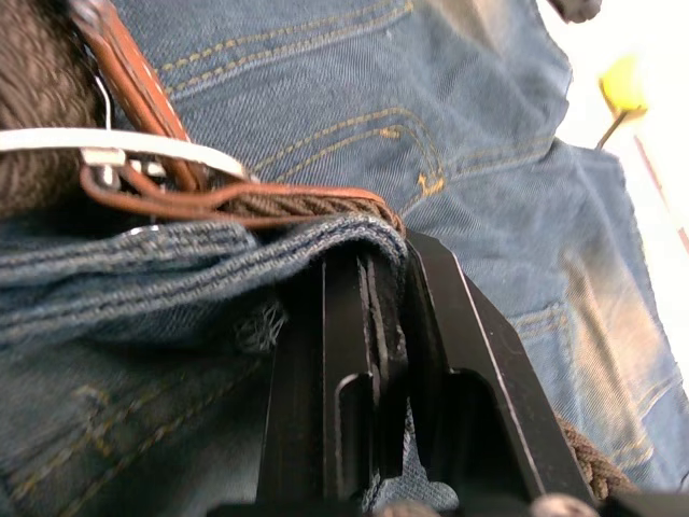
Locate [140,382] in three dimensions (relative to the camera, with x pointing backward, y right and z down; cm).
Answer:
(-8.0, -3.9, 2.5)

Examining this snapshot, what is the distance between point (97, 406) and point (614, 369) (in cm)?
28.2

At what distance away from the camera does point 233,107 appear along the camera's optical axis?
119 mm

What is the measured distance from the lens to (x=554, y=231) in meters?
0.26

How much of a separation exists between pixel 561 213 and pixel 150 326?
0.846 ft

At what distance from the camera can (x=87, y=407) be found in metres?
0.08

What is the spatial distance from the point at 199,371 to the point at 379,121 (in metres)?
0.11

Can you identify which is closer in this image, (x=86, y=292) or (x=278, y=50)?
(x=86, y=292)

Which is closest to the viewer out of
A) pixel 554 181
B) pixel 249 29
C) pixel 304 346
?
pixel 304 346

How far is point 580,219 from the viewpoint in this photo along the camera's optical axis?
0.28m

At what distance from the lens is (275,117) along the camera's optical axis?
12.6cm

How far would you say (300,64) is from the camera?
0.14m

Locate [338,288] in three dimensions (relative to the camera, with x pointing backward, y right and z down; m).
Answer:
(-0.066, -0.001, 0.005)

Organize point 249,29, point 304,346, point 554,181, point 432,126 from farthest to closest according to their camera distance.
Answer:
point 554,181 > point 432,126 > point 249,29 > point 304,346

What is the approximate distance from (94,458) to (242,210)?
52 millimetres

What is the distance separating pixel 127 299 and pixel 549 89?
0.29 m

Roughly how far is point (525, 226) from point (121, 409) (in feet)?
0.69

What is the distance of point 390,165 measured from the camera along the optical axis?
154 millimetres

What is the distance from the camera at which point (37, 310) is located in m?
0.06

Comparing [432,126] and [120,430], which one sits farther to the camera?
[432,126]

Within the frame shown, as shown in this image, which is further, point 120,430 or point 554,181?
point 554,181

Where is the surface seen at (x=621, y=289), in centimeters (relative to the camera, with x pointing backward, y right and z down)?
(-31.3, 20.5, 2.6)

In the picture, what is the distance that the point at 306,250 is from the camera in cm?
6.9
